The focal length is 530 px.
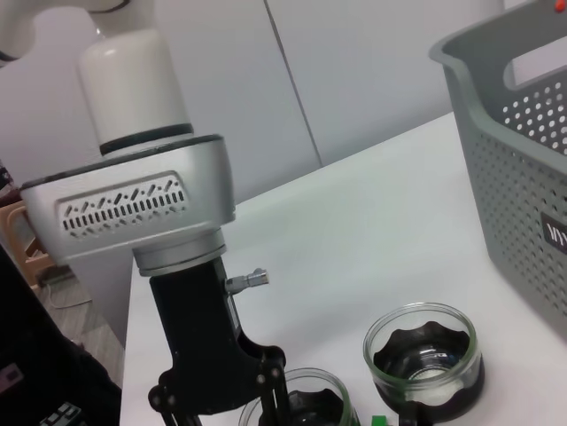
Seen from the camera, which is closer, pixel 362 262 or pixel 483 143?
pixel 483 143

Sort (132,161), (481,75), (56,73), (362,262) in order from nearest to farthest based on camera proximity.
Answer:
(132,161), (481,75), (362,262), (56,73)

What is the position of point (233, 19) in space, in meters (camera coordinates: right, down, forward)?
(-0.069, -0.244, 0.675)

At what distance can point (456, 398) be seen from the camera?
0.35 meters

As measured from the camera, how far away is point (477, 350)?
1.182 feet

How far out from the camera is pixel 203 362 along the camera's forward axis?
0.31m

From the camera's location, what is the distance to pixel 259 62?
706 millimetres

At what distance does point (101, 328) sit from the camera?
2.08 metres

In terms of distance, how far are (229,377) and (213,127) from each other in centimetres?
47.8

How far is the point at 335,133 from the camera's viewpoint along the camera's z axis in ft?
2.57

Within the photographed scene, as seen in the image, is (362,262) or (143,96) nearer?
(143,96)

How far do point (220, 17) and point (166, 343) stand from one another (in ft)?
1.30

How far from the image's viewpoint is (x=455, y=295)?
1.525 ft

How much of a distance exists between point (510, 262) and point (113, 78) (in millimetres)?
316

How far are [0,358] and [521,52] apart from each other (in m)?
0.65

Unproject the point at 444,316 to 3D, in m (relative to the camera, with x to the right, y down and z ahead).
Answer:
(0.112, 0.073, 0.390)

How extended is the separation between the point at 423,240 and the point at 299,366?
18.6 cm

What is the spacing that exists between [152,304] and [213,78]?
0.977ft

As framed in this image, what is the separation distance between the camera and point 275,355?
32.7 centimetres

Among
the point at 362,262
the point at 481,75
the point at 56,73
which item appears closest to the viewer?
the point at 481,75

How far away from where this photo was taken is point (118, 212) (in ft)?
0.90

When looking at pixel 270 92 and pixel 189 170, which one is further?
pixel 270 92

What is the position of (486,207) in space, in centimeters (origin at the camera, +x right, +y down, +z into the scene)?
(15.4, -0.6, 42.1)
